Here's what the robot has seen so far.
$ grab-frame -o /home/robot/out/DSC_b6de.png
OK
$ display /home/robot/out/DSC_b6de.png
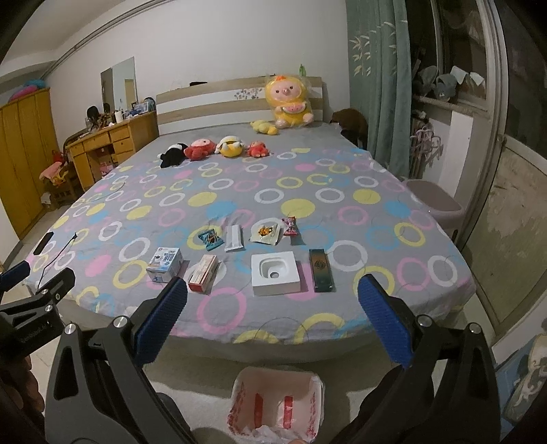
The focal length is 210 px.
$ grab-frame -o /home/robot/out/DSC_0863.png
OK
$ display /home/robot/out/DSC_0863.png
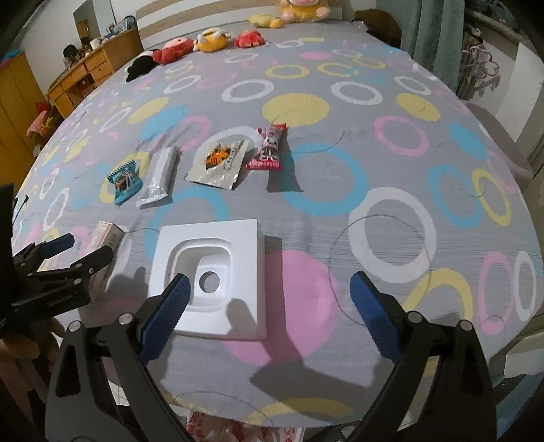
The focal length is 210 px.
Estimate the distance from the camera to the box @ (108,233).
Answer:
19.1 centimetres
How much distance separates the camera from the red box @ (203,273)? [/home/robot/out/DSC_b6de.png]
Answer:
42.6 centimetres
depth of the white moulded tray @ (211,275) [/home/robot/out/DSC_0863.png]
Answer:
18.1 centimetres
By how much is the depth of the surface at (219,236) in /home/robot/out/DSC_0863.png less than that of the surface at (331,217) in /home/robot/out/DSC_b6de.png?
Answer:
45.8 centimetres
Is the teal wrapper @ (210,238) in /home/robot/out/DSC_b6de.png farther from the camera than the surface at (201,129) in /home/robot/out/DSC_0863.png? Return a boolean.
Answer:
true
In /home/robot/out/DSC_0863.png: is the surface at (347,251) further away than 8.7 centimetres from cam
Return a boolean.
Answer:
true
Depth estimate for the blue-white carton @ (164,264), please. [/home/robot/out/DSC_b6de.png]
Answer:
42.9 centimetres
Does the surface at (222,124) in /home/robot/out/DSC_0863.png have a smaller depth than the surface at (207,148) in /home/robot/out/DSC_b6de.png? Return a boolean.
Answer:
true
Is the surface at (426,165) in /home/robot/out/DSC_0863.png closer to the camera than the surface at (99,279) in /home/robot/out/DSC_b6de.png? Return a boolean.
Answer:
true
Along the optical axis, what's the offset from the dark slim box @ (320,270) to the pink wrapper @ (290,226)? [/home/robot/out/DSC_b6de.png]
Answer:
10.8 centimetres
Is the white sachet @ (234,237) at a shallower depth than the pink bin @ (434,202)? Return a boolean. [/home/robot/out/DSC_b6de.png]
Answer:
true
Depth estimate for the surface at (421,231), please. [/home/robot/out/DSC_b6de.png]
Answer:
53.7 centimetres
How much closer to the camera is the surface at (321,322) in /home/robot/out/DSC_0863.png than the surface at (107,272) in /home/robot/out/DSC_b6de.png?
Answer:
29.5 centimetres
